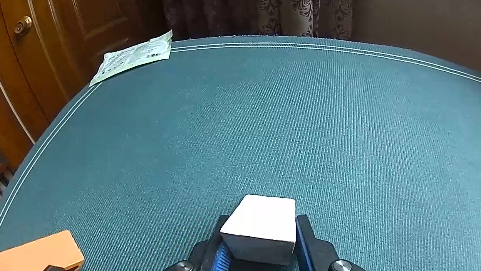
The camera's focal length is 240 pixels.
1. Could you tell me whether the small pale block at (260, 229) would fit into a gap 6.6 cm wide?
Yes
